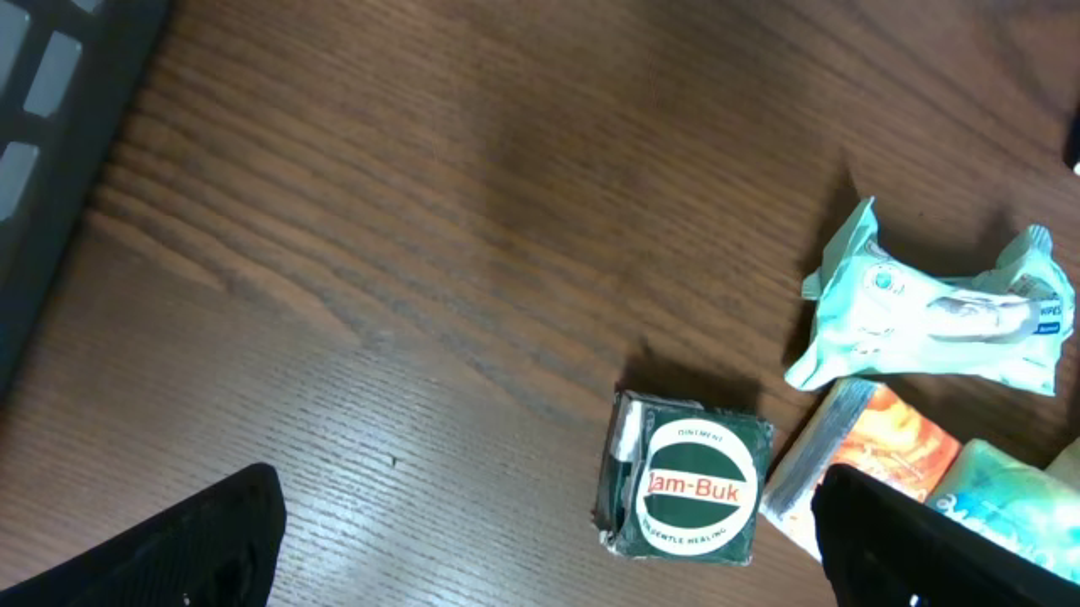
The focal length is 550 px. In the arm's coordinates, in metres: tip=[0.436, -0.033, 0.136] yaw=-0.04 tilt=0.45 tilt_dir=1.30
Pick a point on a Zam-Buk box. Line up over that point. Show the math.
Zam-Buk box: pixel (684, 489)
Spot straight below the gripper: (505, 375)
Error right in the picture: about 0.070 m
Error up in the picture: about -0.042 m
Picture right, in the arm's axes = (cos(yaw), sin(yaw)) = (cos(-0.04), sin(-0.04)) = (0.999, -0.040)
Picture up, in the arm's axes = (-sin(yaw), cos(yaw)) = (0.040, 0.999)
Move = error right * picture right + error up * picture up = 0.070 * (0.999, -0.040) + (-0.042) * (0.040, 0.999) = (0.068, -0.045) m
New position = tip + move = (0.436, -0.033) + (0.068, -0.045) = (0.504, -0.078) m
Distance to move = sqrt(0.068^2 + (-0.045)^2) = 0.082 m
Already lined up (within 0.02 m)? 0.082 >= 0.02, so no
